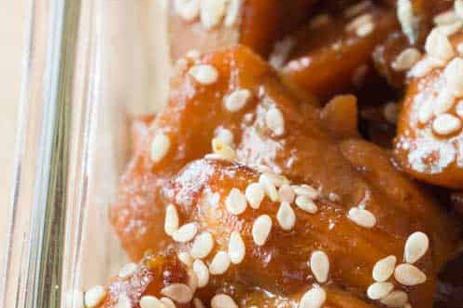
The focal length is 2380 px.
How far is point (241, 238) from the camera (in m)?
0.250
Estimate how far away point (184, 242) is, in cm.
25.5
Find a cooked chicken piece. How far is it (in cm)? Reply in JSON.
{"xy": [260, 170], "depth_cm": 25.7}
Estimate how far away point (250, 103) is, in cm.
26.6
